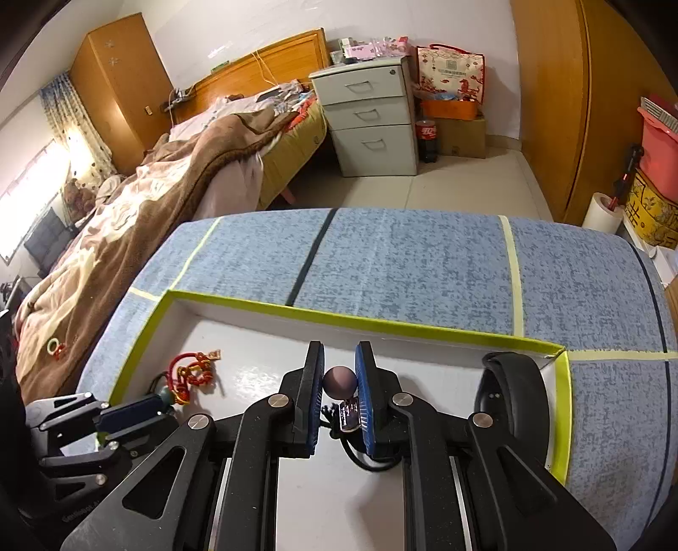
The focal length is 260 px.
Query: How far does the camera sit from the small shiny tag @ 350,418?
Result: around 9.9 cm
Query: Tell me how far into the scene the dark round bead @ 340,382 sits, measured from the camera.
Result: around 10.2 cm
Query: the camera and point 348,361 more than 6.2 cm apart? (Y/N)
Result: Y
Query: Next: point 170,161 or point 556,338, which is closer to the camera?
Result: point 556,338
